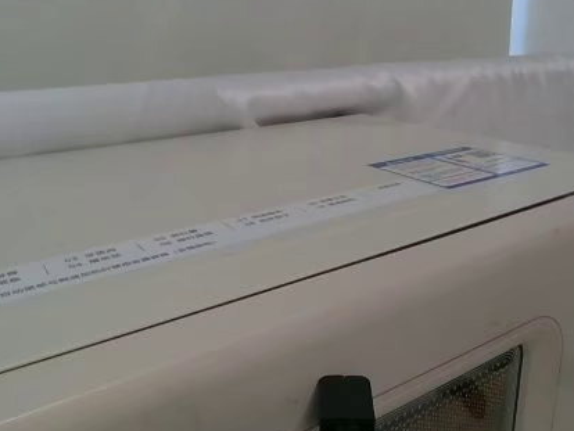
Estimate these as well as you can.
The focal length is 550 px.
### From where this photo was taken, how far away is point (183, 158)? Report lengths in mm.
roughly 363 millimeters

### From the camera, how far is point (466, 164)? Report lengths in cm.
roughly 33.1 centimeters

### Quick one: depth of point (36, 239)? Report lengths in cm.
roughly 22.8 centimeters

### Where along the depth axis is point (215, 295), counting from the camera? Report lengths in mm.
roughly 181 millimeters

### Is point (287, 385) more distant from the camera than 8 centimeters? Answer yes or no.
yes

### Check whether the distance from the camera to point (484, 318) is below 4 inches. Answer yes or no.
no

